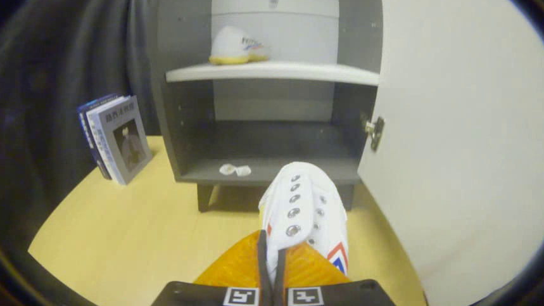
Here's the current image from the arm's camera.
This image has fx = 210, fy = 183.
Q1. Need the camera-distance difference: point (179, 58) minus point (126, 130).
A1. -14.9 cm

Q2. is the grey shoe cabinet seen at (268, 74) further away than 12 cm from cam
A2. yes

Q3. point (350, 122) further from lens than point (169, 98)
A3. yes

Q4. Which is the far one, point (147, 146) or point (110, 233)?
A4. point (147, 146)

